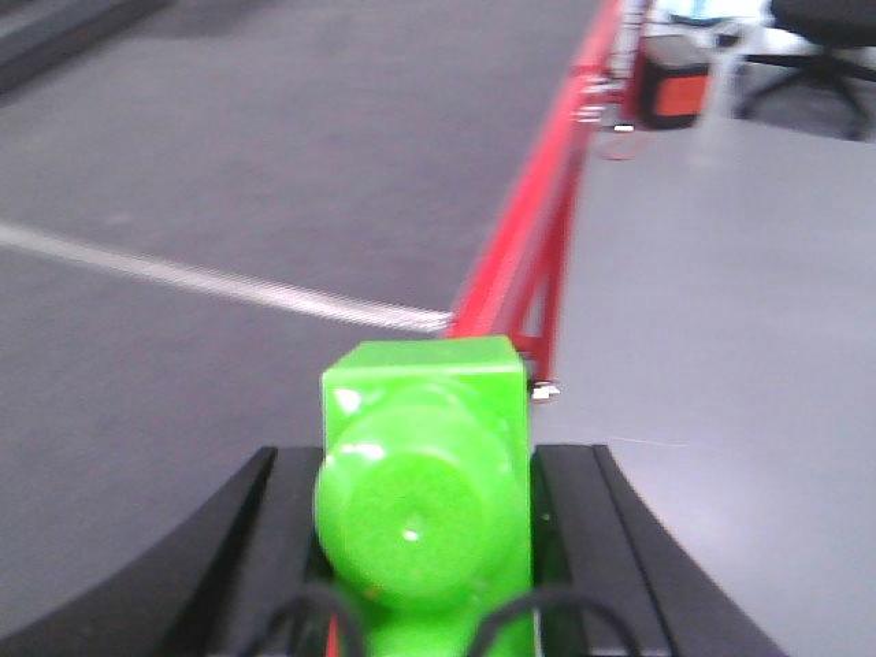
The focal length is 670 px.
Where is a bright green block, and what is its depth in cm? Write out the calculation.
Pixel: (424, 475)
Edges: (315, 499), (528, 496)
Size in the image = √((528 − 315)² + (499 − 496)²) = 213 px
Actual size ≈ 3.1 cm
Depth = focal length × actual size / size in the image = 670 × 3.1 / 213 = 9.8 cm
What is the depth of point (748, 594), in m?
1.23
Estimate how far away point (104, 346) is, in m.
0.66
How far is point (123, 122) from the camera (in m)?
1.03
